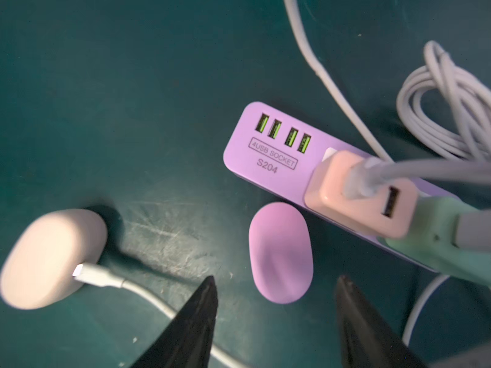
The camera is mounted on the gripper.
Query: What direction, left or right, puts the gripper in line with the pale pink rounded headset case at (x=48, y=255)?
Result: left
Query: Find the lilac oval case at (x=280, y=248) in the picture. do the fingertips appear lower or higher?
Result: lower
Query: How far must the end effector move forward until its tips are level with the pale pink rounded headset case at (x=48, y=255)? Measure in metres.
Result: 0.030 m
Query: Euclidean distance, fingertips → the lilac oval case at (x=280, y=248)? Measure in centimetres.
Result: 3.8 cm
